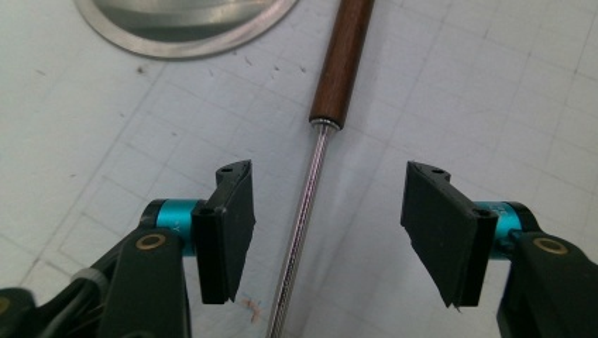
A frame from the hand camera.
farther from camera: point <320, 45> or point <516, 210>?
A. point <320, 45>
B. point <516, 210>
A
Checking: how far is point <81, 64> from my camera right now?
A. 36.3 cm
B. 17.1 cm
B
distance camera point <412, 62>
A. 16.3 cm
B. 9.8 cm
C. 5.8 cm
A
